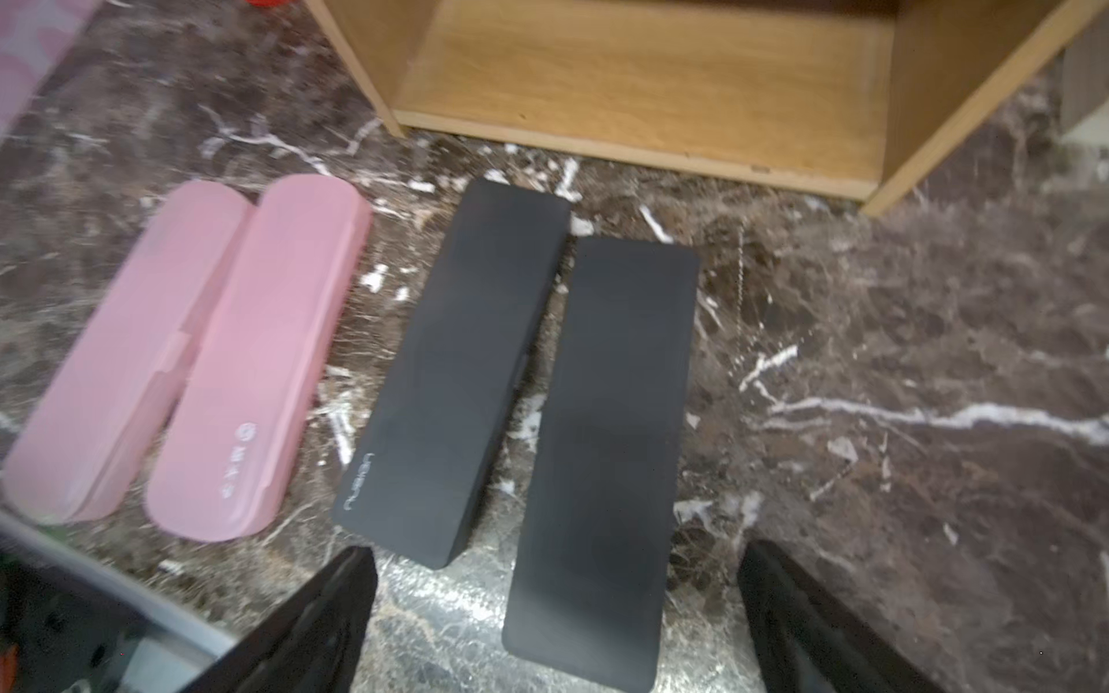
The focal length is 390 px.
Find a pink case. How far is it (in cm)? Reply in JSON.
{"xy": [229, 451], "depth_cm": 21.9}
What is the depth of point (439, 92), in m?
0.267
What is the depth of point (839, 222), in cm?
22.7
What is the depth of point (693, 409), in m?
0.210
